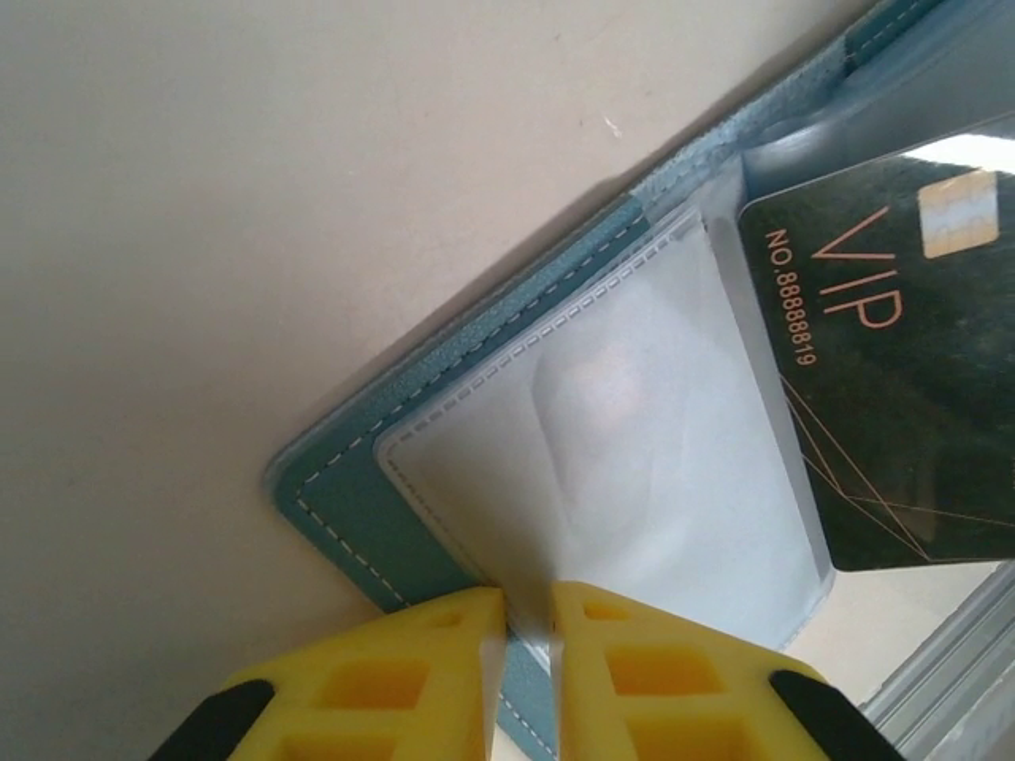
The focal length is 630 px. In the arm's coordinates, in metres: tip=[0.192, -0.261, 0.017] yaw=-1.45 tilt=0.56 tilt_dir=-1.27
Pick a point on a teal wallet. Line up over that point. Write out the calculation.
Teal wallet: pixel (519, 455)
Going straight down, the gripper lands at: (516, 609)
Gap right in the picture ≈ 0.000 m
Gap up in the picture ≈ 0.026 m
Picture right, in the arm's axes = (cos(yaw), sin(yaw)) = (cos(-1.45), sin(-1.45)) = (0.121, -0.993)
Picture up, in the arm's axes = (-sin(yaw), cos(yaw)) = (0.993, 0.121)
Move = gap right × picture right + gap up × picture up = 0.000 × (0.121, -0.993) + 0.026 × (0.993, 0.121) = (0.026, 0.003) m
Goal = tip + move = (0.192, -0.261) + (0.026, 0.003) = (0.218, -0.258) m
Distance to move = √(0.026² + 0.003²) = 0.026 m
Lined up before the move (within 0.02 m)? 0.026 ≥ 0.02, so no
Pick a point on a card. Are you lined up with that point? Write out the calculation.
Card: pixel (882, 260)
Going straight down, the gripper lands at: (516, 609)
Gap right in the picture ≈ 0.050 m
Gap up in the picture ≈ 0.049 m
Picture right, in the arm's axes = (cos(yaw), sin(yaw)) = (cos(-1.45), sin(-1.45)) = (0.121, -0.993)
Picture up, in the arm's axes = (-sin(yaw), cos(yaw)) = (0.993, 0.121)
Move = gap right × picture right + gap up × picture up = 0.050 × (0.121, -0.993) + 0.049 × (0.993, 0.121) = (0.055, -0.044) m
Goal = tip + move = (0.192, -0.261) + (0.055, -0.044) = (0.247, -0.305) m
Distance to move = √(0.055² + (-0.044)²) = 0.070 m
Lined up (within 0.02 m)? 0.070 ≥ 0.02, so no
